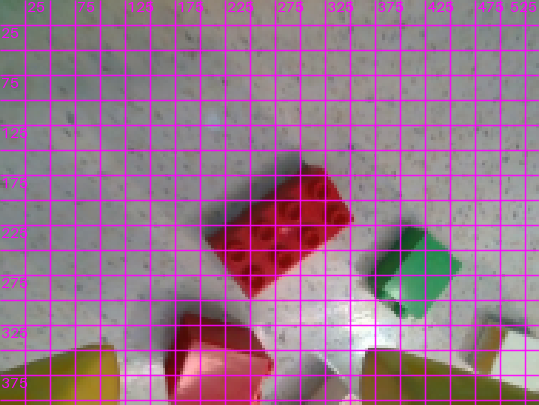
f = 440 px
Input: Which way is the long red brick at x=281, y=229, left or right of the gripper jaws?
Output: right
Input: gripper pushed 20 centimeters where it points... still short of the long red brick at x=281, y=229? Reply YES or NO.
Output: NO
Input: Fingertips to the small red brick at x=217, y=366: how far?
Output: 10.8 centimeters
